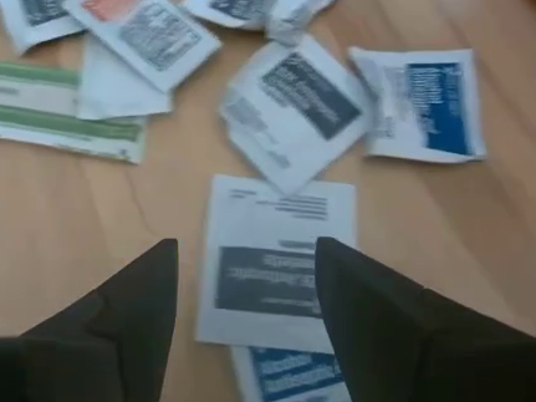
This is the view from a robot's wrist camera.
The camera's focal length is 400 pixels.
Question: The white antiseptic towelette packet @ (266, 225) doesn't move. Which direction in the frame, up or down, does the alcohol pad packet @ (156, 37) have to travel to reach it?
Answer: Down.

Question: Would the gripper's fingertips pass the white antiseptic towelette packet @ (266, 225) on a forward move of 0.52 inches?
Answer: No.

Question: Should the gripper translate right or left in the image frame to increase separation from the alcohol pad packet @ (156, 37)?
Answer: Right.

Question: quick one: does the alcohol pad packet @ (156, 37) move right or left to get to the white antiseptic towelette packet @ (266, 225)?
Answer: Right.

